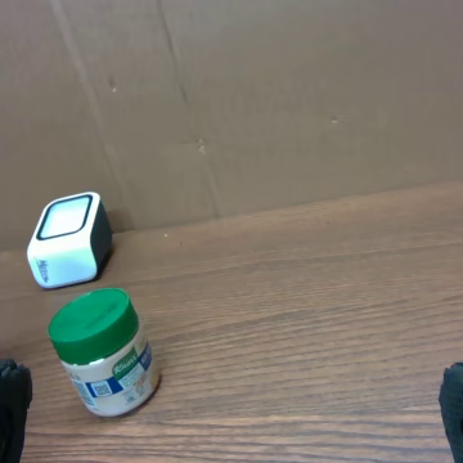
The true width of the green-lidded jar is 59 millimetres.
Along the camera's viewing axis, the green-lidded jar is 302 millimetres out.
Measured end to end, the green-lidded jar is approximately 101 millimetres.
